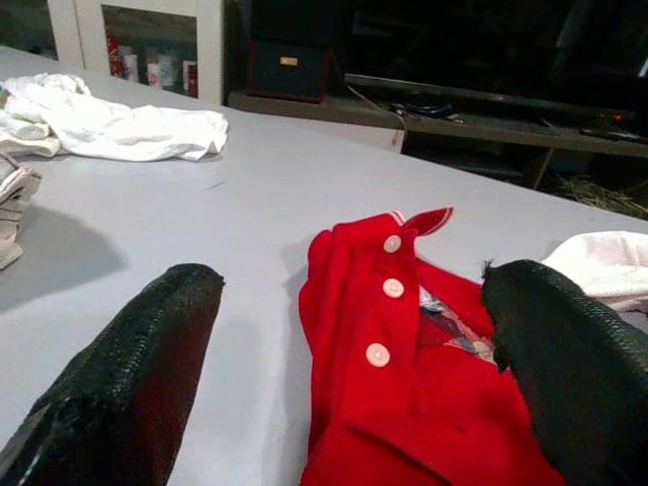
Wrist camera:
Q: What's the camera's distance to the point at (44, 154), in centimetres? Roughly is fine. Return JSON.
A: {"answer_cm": 43}
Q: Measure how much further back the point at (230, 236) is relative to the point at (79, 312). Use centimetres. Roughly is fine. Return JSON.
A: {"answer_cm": 10}
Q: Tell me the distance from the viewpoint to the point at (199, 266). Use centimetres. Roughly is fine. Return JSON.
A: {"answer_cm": 10}
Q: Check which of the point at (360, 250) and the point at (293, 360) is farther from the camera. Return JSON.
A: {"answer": "point at (360, 250)"}
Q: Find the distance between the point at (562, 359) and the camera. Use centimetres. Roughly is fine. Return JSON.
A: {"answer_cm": 7}
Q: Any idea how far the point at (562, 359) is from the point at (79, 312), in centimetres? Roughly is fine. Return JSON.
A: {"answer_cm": 26}
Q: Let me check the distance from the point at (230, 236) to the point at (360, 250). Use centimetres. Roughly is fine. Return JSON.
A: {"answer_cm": 13}
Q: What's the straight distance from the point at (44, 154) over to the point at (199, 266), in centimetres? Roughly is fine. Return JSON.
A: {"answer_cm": 44}
